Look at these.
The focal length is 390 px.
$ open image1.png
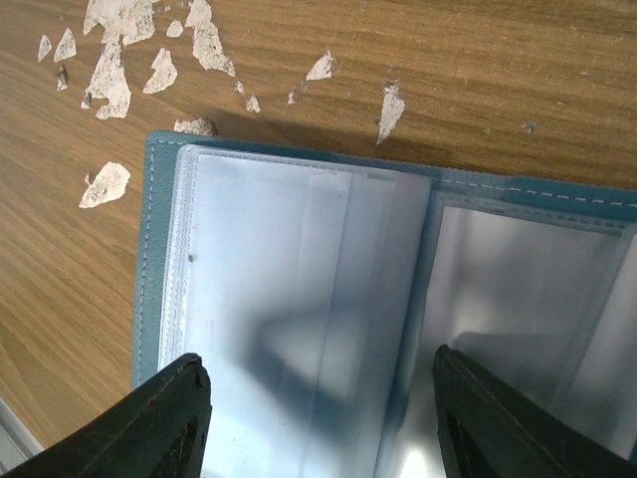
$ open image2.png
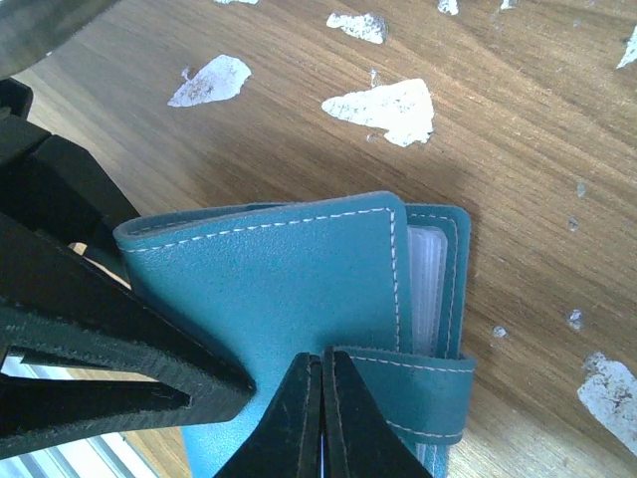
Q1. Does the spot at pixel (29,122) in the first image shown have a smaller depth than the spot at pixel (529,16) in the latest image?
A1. No.

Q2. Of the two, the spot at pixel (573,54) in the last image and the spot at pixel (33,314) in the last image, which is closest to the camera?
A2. The spot at pixel (33,314) in the last image.

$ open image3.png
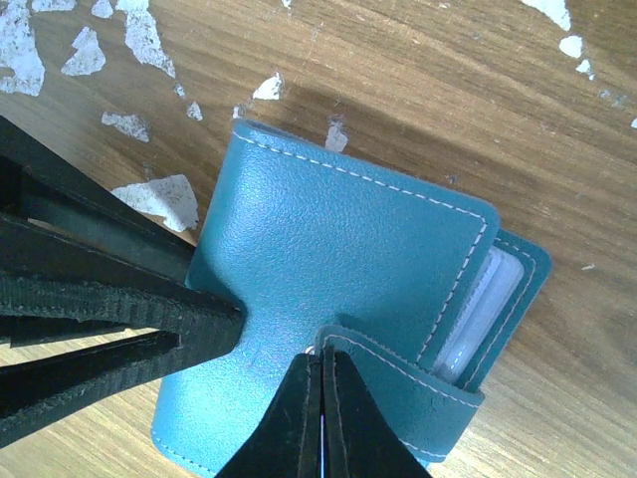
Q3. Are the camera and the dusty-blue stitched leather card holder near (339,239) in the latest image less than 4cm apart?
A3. No.

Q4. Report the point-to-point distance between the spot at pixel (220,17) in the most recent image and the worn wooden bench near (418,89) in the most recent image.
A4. 6.0cm.

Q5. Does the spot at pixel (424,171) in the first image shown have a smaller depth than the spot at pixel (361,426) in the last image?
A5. No.

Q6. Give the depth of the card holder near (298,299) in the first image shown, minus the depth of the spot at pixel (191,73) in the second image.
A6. -4.8cm.

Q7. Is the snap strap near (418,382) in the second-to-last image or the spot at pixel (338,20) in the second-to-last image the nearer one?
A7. The snap strap near (418,382) in the second-to-last image.

